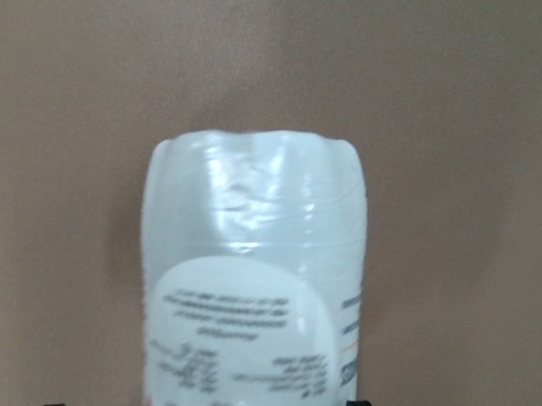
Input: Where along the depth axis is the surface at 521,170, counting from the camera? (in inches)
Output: 8.0
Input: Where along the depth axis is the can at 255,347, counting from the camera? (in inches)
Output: 5.1
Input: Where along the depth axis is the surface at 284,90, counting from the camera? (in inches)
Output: 8.0
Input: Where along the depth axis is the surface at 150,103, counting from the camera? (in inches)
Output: 8.0
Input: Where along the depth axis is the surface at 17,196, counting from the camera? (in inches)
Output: 8.0
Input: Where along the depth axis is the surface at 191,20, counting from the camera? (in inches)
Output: 8.0
